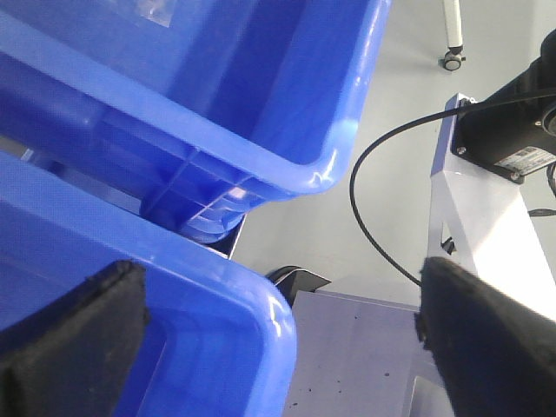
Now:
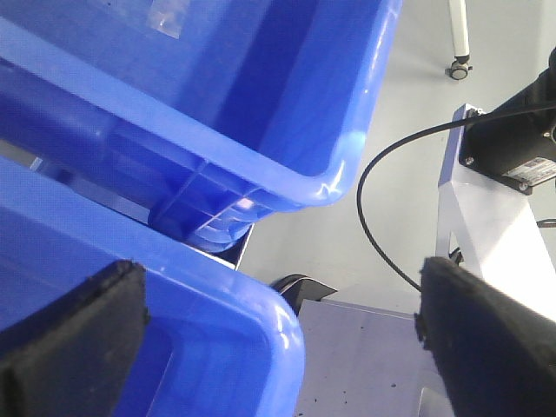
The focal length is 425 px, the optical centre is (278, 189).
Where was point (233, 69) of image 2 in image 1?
[225, 58]
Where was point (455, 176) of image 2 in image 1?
[447, 166]
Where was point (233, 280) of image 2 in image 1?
[225, 268]
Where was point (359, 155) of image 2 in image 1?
[351, 144]
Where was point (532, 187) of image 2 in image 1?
[523, 176]
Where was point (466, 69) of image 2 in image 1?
[460, 60]
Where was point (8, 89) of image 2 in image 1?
out of view
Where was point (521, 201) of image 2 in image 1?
[513, 190]
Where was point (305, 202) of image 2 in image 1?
[297, 191]
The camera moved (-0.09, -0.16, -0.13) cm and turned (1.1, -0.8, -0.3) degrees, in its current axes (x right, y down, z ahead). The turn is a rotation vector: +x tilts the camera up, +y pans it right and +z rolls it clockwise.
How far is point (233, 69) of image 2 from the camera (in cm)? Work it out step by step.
Match in image 1: (225, 58)
Lens distortion: small
Without the rotation = (225, 58) rotated by (-1.1, 0.8, 0.3) degrees = (232, 67)
Shift in y = 67 - 69 = -2 px, too small to triangulate
Depth by eye ≈ 40.6 cm
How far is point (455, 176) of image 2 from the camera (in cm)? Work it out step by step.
Match in image 1: (447, 166)
Lens distortion: small
Without the rotation = (447, 166) rotated by (-1.1, 0.8, 0.3) degrees = (454, 175)
Shift in x = 454 - 455 = -1 px, too small to triangulate
Depth by eye ≈ 47.2 cm
